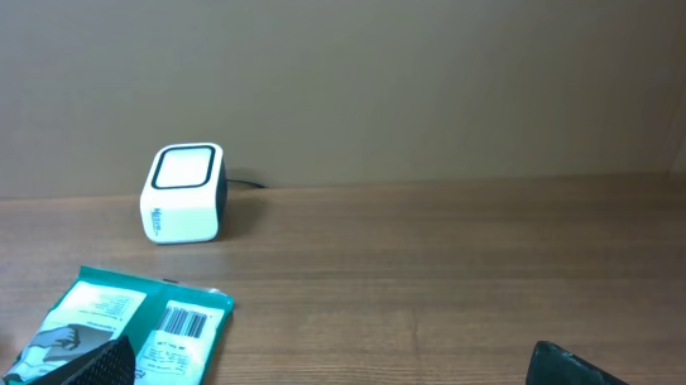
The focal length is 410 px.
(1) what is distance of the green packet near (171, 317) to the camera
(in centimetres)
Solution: 34.1 centimetres
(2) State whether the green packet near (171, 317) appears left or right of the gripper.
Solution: Left
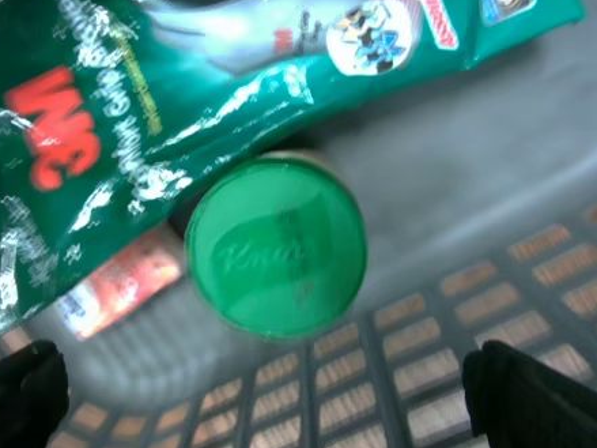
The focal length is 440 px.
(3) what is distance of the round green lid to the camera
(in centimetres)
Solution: 15.8 centimetres
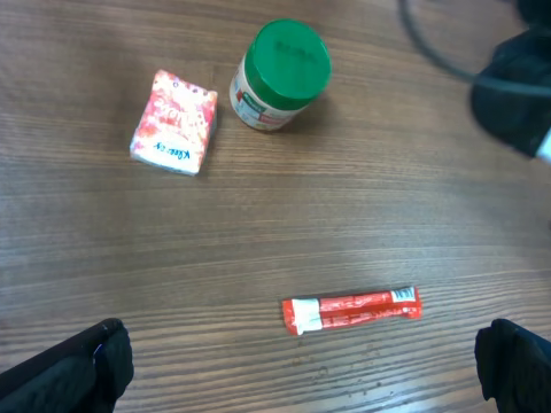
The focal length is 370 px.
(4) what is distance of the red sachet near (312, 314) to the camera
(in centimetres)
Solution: 34.9 centimetres
